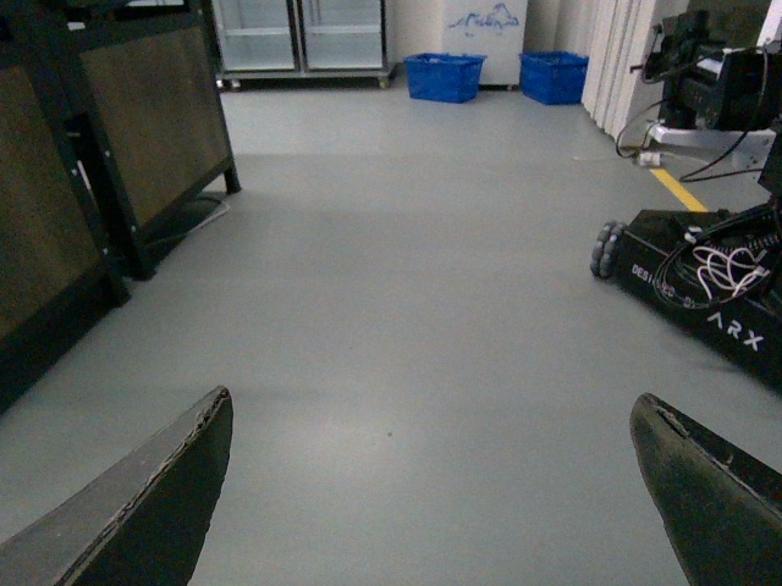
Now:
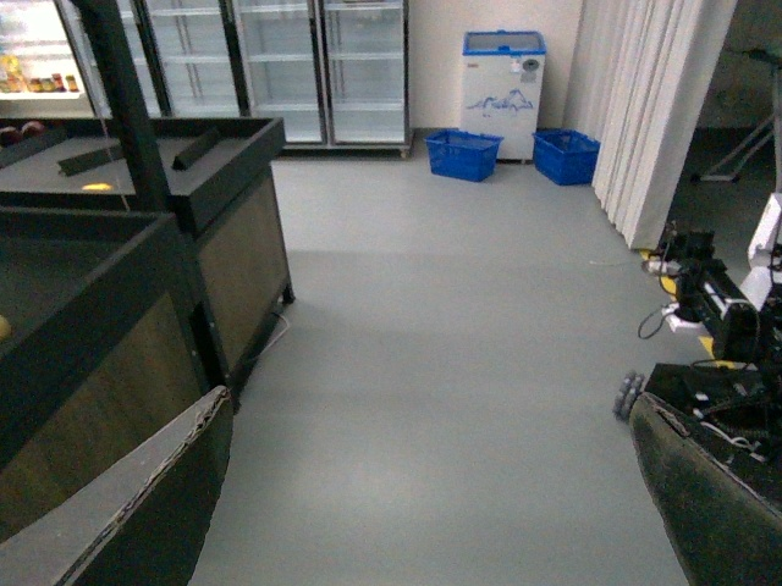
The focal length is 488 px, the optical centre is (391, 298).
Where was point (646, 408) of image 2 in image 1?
on the gripper
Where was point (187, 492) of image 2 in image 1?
on the gripper
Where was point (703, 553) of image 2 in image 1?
on the gripper
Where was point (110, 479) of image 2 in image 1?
on the gripper
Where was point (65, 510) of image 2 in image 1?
on the gripper
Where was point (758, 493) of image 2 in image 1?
on the gripper
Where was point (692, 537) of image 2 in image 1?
on the gripper
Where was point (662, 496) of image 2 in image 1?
on the gripper
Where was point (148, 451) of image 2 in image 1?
on the gripper
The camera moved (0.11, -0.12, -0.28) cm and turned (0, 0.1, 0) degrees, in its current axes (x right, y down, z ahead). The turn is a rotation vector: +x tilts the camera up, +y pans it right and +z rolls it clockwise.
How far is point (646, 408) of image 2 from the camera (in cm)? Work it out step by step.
Match in image 1: it moves with the camera, so can't triangulate
Estimated depth: about 9.5 cm
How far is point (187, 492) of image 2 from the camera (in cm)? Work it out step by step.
Match in image 1: it moves with the camera, so can't triangulate
Estimated depth: about 8.1 cm
